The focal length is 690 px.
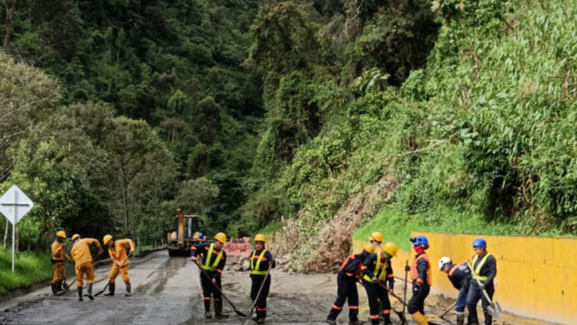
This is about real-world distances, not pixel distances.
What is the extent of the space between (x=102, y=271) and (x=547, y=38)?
22.9m

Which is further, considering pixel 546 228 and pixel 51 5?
pixel 51 5

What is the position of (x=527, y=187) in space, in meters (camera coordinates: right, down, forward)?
(5.45, 0.57, 15.83)

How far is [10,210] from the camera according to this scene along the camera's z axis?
20844 millimetres

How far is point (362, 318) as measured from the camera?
1391 centimetres

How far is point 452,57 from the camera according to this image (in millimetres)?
26609

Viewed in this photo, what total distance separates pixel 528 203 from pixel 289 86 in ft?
87.8

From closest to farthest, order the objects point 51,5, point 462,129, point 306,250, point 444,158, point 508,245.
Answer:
1. point 508,245
2. point 462,129
3. point 444,158
4. point 306,250
5. point 51,5

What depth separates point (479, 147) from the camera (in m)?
16.0

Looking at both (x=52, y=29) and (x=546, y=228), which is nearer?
(x=546, y=228)

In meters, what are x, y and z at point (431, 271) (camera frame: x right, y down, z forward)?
(3.60, 2.74, 17.47)

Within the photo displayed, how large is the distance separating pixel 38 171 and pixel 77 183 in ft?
32.3

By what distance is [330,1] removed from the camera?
66.7 m

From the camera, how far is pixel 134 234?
2479 inches

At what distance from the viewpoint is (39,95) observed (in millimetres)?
33156

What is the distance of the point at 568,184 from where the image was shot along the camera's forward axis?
43.1 feet

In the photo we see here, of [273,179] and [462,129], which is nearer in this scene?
[462,129]

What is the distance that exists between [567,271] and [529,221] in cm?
379

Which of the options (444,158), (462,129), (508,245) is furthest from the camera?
(444,158)

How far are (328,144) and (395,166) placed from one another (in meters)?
7.41

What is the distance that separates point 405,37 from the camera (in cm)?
3269

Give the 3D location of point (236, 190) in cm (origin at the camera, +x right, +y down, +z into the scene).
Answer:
(-582, 312, 7731)

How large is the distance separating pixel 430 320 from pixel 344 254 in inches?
516
